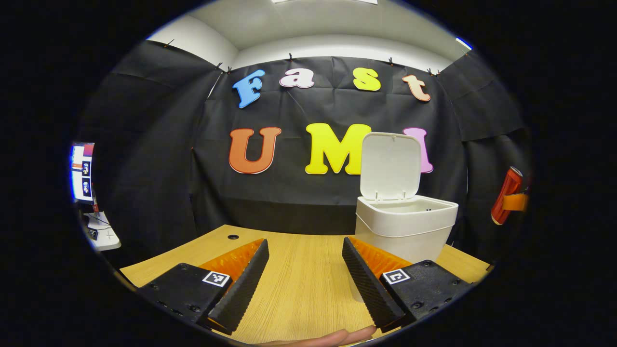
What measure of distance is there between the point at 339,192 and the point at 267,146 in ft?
1.468

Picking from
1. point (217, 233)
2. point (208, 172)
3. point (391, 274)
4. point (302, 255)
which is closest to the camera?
point (391, 274)

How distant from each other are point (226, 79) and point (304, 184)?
1.028 m

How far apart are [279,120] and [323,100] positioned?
11.07 inches

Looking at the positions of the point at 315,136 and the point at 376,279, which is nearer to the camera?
the point at 376,279

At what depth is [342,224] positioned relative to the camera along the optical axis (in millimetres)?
714

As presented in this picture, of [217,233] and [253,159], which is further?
[253,159]

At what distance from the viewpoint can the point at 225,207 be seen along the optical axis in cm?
73.8

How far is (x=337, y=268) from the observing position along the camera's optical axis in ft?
1.358

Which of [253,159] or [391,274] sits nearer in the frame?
[391,274]

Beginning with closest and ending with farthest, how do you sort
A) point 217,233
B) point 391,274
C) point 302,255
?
point 391,274, point 302,255, point 217,233

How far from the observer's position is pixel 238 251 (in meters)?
0.106

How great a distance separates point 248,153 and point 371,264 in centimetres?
79.3

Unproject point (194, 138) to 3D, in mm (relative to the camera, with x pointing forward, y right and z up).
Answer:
(720, -687, 267)

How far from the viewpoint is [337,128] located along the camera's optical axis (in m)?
0.751

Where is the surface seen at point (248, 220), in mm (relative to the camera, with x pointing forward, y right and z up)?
(732, -309, -254)

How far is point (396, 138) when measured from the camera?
33.4cm

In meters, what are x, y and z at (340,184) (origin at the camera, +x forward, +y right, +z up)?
(0.732, 0.155, -0.040)

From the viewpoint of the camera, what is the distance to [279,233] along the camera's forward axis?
722 mm

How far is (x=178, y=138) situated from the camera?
0.605m

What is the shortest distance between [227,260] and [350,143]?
75.3 centimetres

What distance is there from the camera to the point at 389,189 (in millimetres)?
353

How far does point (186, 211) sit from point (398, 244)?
0.974 metres
